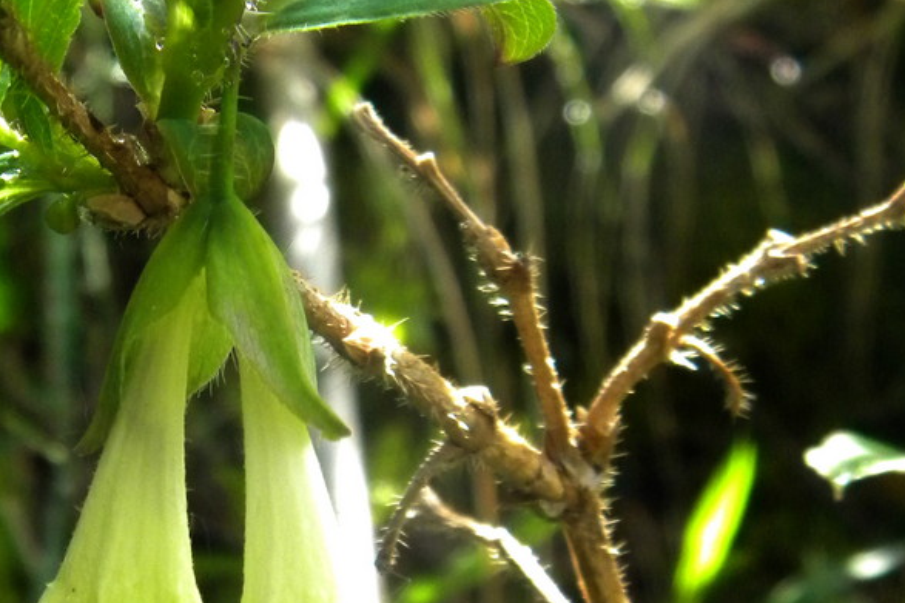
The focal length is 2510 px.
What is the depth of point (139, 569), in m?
0.130
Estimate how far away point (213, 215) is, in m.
0.127
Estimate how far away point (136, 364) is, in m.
0.132
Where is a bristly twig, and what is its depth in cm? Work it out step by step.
Position in the image: (501, 272)
Endpoints: (364, 102), (575, 446)
Size in the image = √((575 - 364)² + (446 - 102)²) = 404 px
Physical size ≈ 2.3 cm
Distance = focal length · physical size / size in the image = 2510 · 2.3 / 404 = 14.3 cm
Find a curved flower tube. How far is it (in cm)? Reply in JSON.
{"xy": [127, 589], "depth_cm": 12.9}
